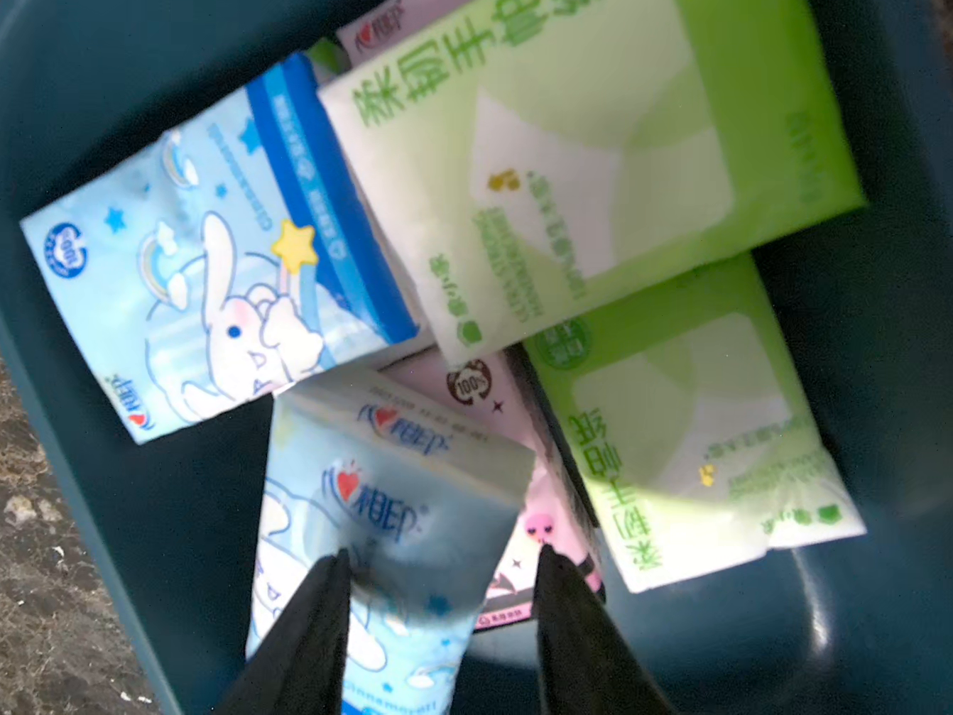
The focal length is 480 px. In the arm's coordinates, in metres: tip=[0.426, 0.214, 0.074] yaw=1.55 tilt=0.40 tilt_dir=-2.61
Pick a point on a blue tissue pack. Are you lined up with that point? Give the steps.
Blue tissue pack: at (390, 512)
Spot straight below the gripper: (439, 571)
Gap right in the image ~ -0.008 m
Gap up in the image ~ 0.014 m
Image right, in the arm's axes = (cos(yaw), sin(yaw)) = (cos(1.55), sin(1.55)) = (0.021, 1.000)
Image up, in the arm's axes = (-sin(yaw), cos(yaw)) = (-1.000, 0.021)
Move = gap right * image right + gap up * image up = -0.008 * (0.021, 1.000) + 0.014 * (-1.000, 0.021) = (-0.014, -0.008) m
Target = tip + move = (0.426, 0.214) + (-0.014, -0.008) = (0.412, 0.206) m
Distance to move = sqrt((-0.014)**2 + (-0.008)**2) = 0.016 m
Lined up (within 0.02 m)? 0.016 < 0.02, so yes
